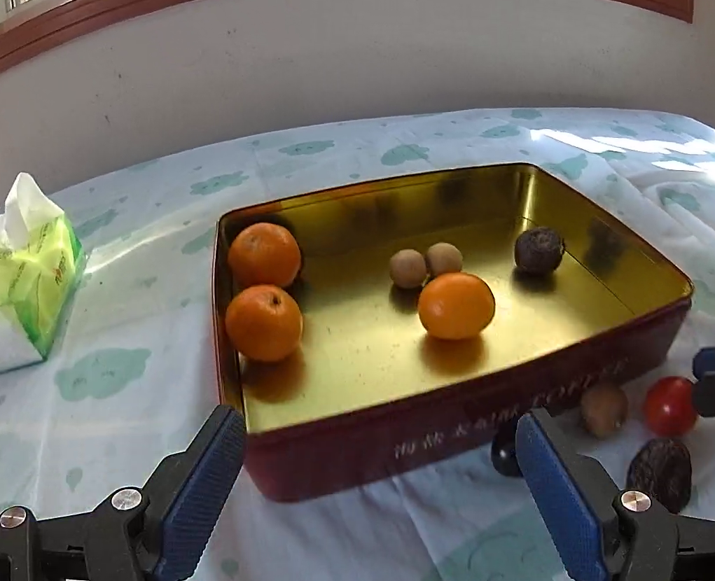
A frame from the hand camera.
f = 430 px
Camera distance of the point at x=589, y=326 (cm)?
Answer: 23.0 centimeters
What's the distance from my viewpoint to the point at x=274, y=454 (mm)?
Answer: 141 millimeters
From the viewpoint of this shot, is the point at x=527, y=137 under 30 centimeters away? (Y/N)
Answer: N
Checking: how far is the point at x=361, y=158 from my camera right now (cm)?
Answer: 45.6 centimeters
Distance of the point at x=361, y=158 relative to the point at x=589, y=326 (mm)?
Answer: 311 millimeters
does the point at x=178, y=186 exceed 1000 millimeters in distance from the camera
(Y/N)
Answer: N
